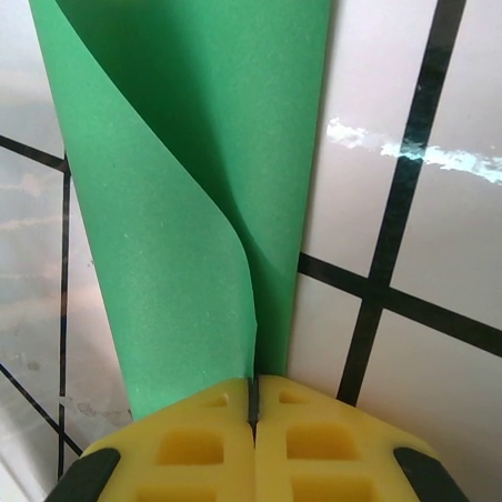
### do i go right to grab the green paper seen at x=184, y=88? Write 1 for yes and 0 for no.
0

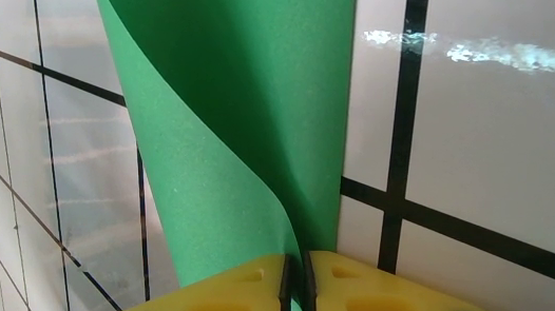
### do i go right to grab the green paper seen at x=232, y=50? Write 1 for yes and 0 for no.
0

